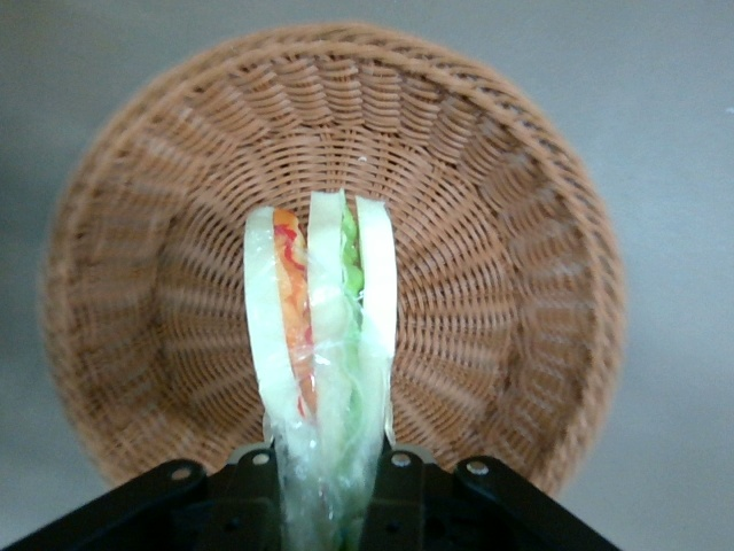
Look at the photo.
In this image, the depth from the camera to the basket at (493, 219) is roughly 25.3 cm.
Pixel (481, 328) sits 26.2 cm from the camera.
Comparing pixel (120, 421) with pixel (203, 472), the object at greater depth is pixel (120, 421).
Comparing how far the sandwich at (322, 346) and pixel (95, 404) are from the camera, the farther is pixel (95, 404).
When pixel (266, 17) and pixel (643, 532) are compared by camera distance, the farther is pixel (643, 532).
